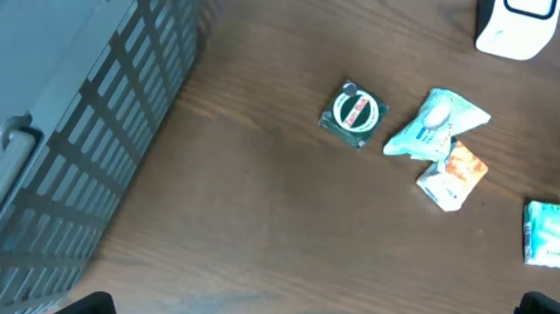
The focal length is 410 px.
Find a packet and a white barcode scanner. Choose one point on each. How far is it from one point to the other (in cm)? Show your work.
Packet: at (448, 116), depth ~ 49.3 cm
White barcode scanner: at (520, 0), depth ~ 51.4 cm
Gap in the image plane ~ 18.0 cm
Depth gap = 51.4 - 49.3 = 2.1 cm
Total distance = sqrt(gap in the image plane**2 + depth gap**2) = sqrt(18.0**2 + 2.1**2) = 18.1 cm
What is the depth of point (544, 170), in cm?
53.9
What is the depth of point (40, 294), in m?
0.325
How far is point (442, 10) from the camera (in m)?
0.581
